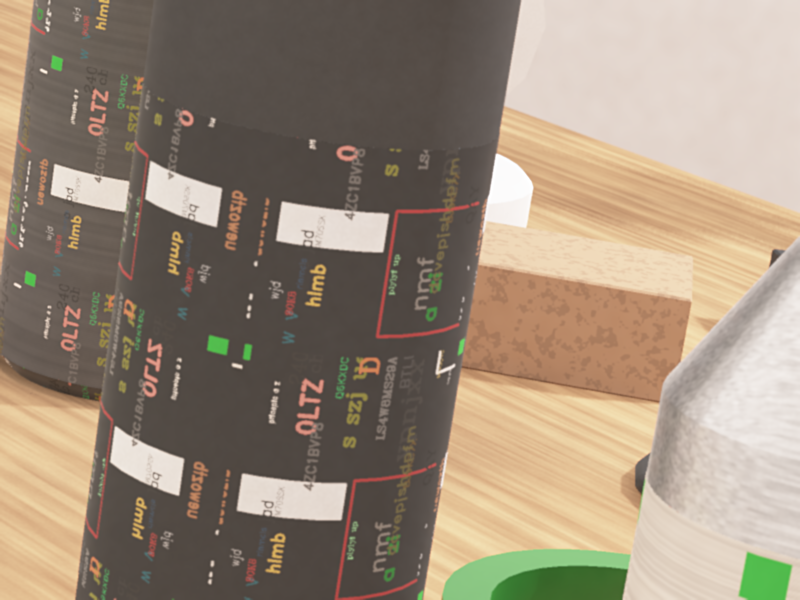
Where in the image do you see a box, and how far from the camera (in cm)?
[578,311], 96.6 cm

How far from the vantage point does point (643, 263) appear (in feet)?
3.284

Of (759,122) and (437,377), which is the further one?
(759,122)

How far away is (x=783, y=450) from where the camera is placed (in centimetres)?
50.2

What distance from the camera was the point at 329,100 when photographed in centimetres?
56.5

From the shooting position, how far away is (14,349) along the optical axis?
34.72 inches

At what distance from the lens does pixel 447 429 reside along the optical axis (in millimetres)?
612

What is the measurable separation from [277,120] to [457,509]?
0.284 meters

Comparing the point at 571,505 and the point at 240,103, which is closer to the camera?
the point at 240,103

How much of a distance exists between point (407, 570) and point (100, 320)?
10.88 inches

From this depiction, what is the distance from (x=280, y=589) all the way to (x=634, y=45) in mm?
3039

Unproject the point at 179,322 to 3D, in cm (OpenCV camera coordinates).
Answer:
(-4.5, 0.5, 58.5)

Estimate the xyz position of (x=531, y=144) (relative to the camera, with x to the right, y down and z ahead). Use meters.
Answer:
(0.063, -0.074, 1.369)

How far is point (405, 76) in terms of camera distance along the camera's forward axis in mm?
568

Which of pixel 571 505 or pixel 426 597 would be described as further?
pixel 571 505

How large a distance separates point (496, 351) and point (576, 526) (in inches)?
5.87

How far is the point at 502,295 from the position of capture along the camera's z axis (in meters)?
0.967

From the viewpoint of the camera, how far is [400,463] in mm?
597
